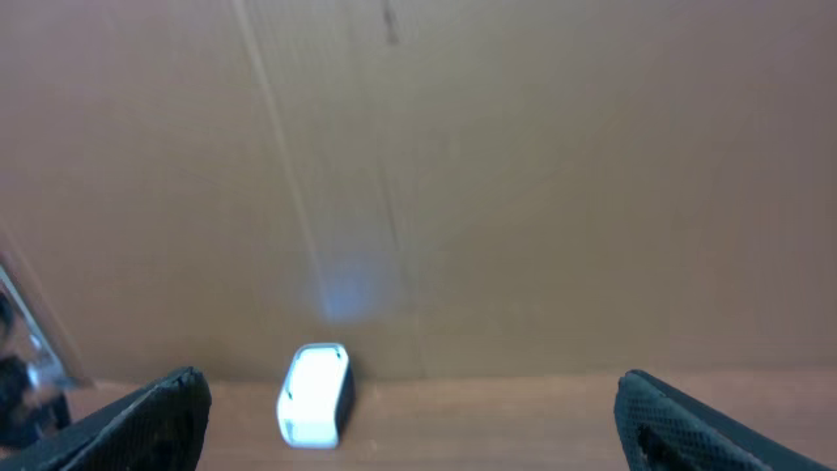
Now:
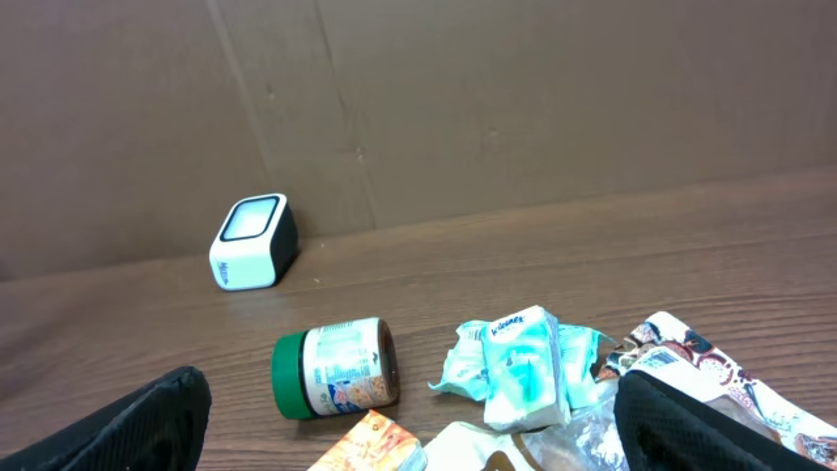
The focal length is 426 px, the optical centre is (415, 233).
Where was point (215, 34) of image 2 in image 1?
[296, 210]
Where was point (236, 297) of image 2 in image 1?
[300, 458]
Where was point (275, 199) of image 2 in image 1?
[336, 351]
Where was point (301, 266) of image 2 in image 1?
[359, 420]
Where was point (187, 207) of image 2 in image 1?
[254, 341]
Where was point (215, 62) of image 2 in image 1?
[293, 231]
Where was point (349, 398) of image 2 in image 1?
out of view
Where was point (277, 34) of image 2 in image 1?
[351, 215]
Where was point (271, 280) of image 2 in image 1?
[334, 443]
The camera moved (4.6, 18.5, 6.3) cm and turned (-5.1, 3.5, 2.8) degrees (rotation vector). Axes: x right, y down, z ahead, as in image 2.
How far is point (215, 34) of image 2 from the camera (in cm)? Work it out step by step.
In image 1: (296, 210)
Lens distortion: small
With the camera's turn undone = (296, 210) rotated by (5.1, -3.5, -2.8) degrees = (264, 178)
Parallax in y = 178 − 34 = 144 px
Pixels from centre = 178 − 233 = -55 px
Depth = (focal length × move down − pixels from centre × move ahead) / parallax = (426 × 18.5 − (-55) × 6.3) / 144 = (7881 − (-346.5)) / 144 = 8227.5 / 144 = 57.1 cm
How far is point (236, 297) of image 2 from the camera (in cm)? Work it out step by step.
In image 1: (300, 458)
Lens distortion: small
With the camera's turn undone = (300, 458) rotated by (5.1, -3.5, -2.8) degrees = (287, 421)
Parallax in y = 421 − 297 = 124 px
Pixels from centre = 421 − 233 = 188 px
Depth = (focal length × move down − pixels from centre × move ahead) / parallax = (426 × 18.5 − 188 × 6.3) / 124 = (7881 − 1184.4) / 124 = 6696.6 / 124 = 54.0 cm
